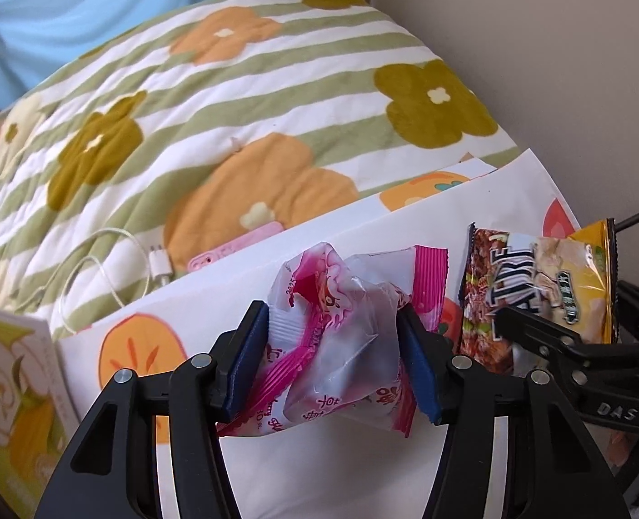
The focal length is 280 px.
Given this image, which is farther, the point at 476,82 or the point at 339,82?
the point at 476,82

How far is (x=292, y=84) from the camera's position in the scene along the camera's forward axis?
458mm

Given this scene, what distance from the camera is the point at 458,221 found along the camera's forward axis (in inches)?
7.22

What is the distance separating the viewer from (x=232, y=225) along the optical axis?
1.168 feet

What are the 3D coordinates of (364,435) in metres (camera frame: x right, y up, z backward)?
(0.024, -0.102, -0.137)

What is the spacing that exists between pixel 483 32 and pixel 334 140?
57.9 cm

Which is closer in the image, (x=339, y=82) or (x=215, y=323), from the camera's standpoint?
(x=215, y=323)

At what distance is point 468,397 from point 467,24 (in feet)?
2.889

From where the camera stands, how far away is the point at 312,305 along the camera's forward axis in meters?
0.106

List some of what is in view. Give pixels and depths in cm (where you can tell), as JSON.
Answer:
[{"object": "wall", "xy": [560, 50]}, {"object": "green illustrated box", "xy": [10, 390]}, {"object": "chip bag", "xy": [541, 286], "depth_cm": 13.1}, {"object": "white charging cable", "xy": [113, 290]}]

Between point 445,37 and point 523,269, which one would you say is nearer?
point 523,269

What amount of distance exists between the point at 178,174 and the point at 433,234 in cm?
36.7

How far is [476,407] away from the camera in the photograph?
0.184ft

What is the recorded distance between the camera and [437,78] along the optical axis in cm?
47.8

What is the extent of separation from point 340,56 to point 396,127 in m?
0.246

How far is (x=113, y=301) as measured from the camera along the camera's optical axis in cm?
29.8

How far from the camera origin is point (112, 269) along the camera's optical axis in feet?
1.024

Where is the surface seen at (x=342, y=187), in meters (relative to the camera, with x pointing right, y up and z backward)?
(0.033, 0.102, -0.388)
